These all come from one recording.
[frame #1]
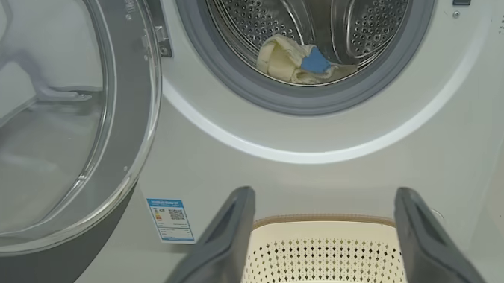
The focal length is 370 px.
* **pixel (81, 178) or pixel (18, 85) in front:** Pixel (18, 85)
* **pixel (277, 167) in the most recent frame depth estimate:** 22.8in
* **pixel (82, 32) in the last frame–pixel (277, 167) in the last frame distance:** 12.5in
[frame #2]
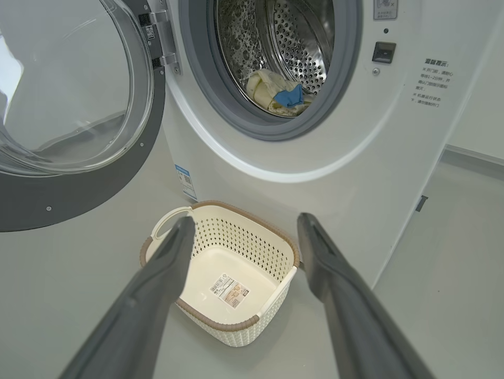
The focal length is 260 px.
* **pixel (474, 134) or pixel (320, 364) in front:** Pixel (320, 364)
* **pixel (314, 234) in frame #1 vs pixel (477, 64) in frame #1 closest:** Pixel (477, 64) in frame #1
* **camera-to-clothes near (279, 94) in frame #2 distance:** 20.6in
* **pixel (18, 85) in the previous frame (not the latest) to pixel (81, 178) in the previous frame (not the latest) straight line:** 4.2in
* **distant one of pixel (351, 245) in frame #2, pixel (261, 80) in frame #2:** Pixel (261, 80) in frame #2
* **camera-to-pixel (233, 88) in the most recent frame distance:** 21.3in
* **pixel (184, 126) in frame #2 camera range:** 23.4in
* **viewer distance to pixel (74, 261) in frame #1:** 16.1in
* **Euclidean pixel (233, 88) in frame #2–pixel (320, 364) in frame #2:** 21.8in
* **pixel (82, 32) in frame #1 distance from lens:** 15.2in
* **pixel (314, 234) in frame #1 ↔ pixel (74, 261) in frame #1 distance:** 13.1in
